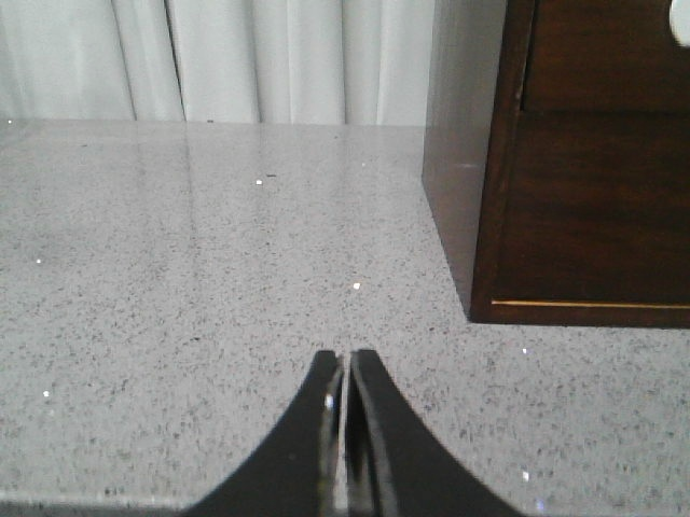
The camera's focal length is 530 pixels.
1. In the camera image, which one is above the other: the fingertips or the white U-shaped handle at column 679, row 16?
In the camera image, the white U-shaped handle at column 679, row 16 is above the fingertips.
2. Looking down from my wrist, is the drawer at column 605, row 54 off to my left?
no
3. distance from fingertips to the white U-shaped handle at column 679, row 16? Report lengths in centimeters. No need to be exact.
22 cm, roughly.
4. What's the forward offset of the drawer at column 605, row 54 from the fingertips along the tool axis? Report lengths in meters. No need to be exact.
Around 0.15 m to go.
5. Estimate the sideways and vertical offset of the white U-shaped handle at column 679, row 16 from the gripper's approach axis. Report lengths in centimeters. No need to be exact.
The gripper should go 14 cm to the right and 8 cm up.
